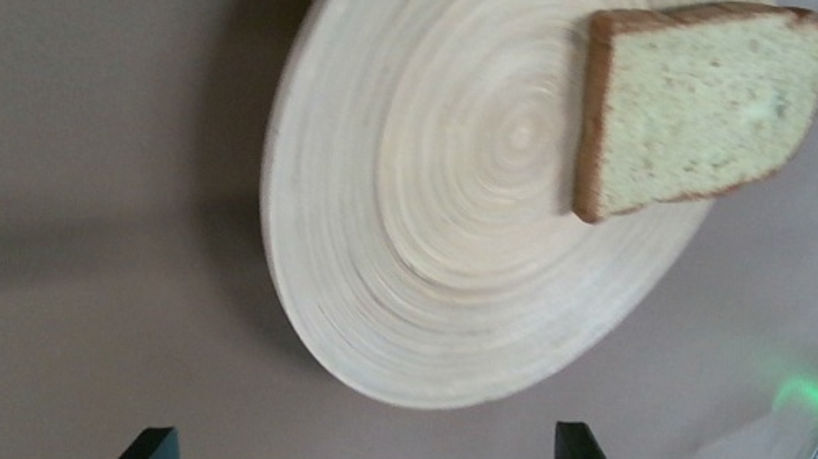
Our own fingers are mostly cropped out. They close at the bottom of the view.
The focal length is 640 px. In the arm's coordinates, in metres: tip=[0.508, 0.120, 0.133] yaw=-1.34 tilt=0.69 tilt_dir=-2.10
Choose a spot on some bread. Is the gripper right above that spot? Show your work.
Bread: at (699, 110)
Going straight down, the gripper lands at: (216, 205)
Error right in the image ~ 0.248 m
Error up in the image ~ 0.000 m
Image right, in the arm's axes = (cos(yaw), sin(yaw)) = (cos(-1.34), sin(-1.34)) = (0.229, -0.973)
Image up, in the arm's axes = (-sin(yaw), cos(yaw)) = (0.973, 0.229)
Move = error right * image right + error up * image up = 0.248 * (0.229, -0.973) + 0.000 * (0.973, 0.229) = (0.057, -0.241) m
Target = tip + move = (0.508, 0.120) + (0.057, -0.241) = (0.565, -0.121) m
Distance to move = sqrt(0.057**2 + (-0.241)**2) = 0.248 m
Lined up (within 0.02 m)? 0.248 >= 0.02, so no
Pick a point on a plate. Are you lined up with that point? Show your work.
Plate: at (438, 209)
Going straight down, the gripper lands at: (216, 205)
Error right in the image ~ 0.102 m
Error up in the image ~ -0.029 m
Image right, in the arm's axes = (cos(yaw), sin(yaw)) = (cos(-1.34), sin(-1.34)) = (0.229, -0.973)
Image up, in the arm's axes = (-sin(yaw), cos(yaw)) = (0.973, 0.229)
Move = error right * image right + error up * image up = 0.102 * (0.229, -0.973) + (-0.029) * (0.973, 0.229) = (-0.005, -0.106) m
Target = tip + move = (0.508, 0.120) + (-0.005, -0.106) = (0.503, 0.014) m
Distance to move = sqrt((-0.005)**2 + (-0.106)**2) = 0.106 m
Lined up (within 0.02 m)? 0.106 >= 0.02, so no
